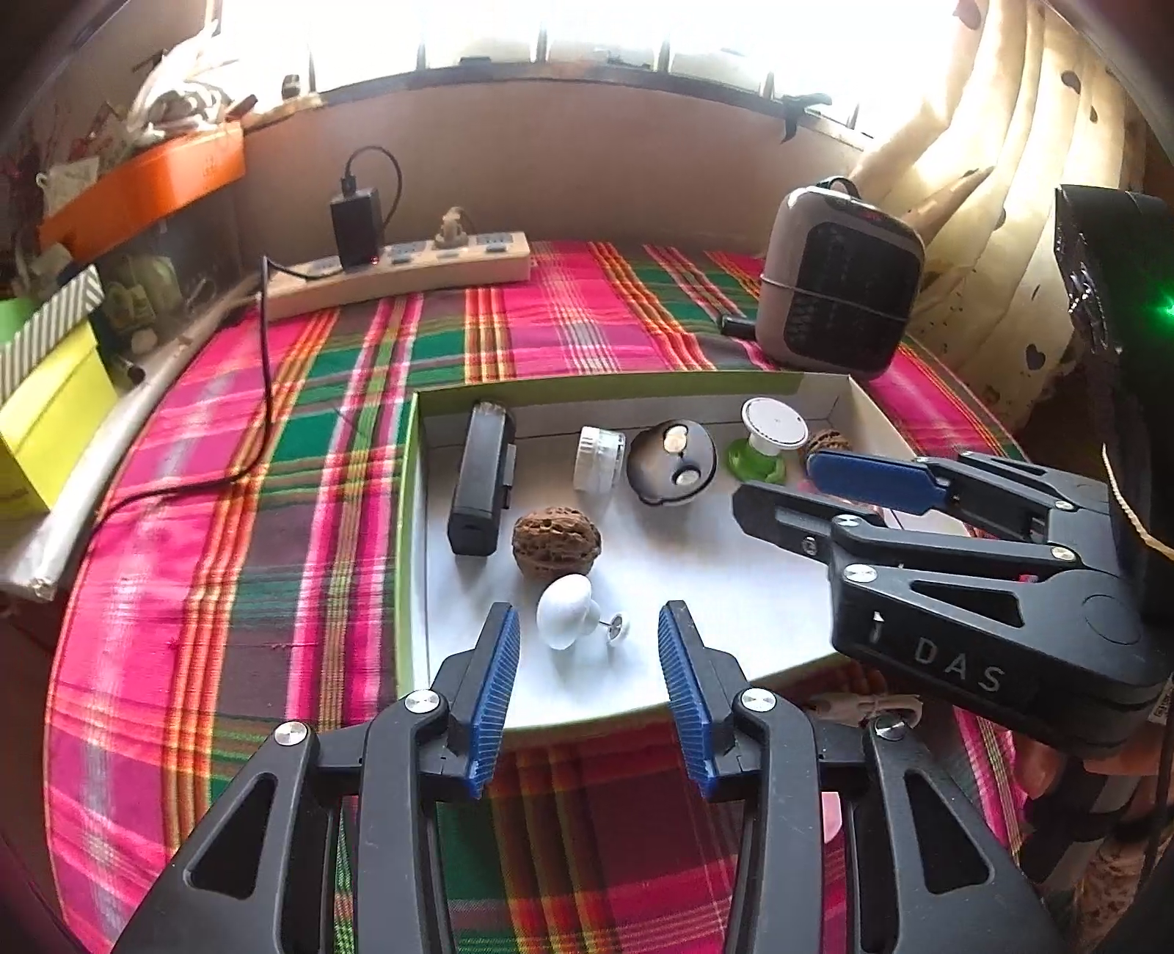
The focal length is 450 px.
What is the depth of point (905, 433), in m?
0.265
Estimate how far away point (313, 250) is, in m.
0.428
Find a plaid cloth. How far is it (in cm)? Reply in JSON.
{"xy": [226, 614], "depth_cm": 14.4}
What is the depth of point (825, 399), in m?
0.242
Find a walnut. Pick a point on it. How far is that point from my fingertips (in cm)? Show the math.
Where the fingertips would meet: at (586, 616), depth ≈ 13.1 cm
Walnut: at (556, 541), depth ≈ 15.3 cm
Forward = object depth − fingertip depth = 15.3 − 13.1 = 2.2 cm
Right of the fingertips ≈ -1.0 cm
Down from the fingertips ≈ -2.0 cm
Straight-line distance = √(forward² + right² + down²) = √(2.2² + (-1.0)² + (-2.0)²) = 3.1 cm
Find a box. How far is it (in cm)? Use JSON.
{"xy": [760, 604], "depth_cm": 17.1}
